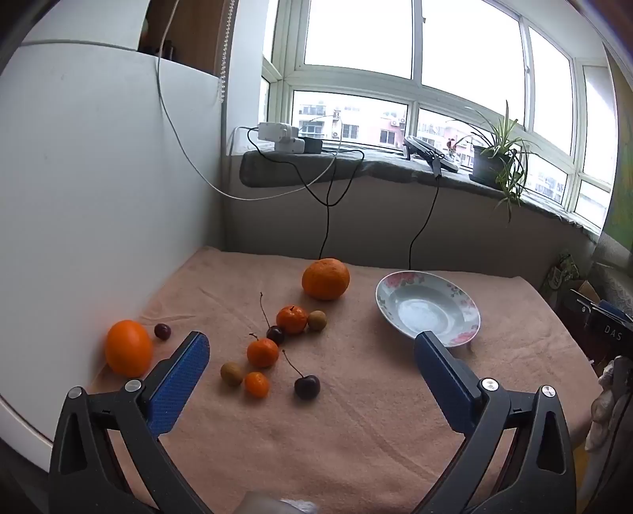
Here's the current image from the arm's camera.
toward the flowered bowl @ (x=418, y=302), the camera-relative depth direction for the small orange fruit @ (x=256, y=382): farther
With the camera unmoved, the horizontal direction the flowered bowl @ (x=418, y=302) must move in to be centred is left.
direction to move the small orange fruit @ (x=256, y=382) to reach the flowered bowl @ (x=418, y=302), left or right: right
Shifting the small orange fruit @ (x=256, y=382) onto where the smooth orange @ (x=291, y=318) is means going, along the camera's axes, 31 millimetres right, 51 millimetres up and 84 millimetres forward.
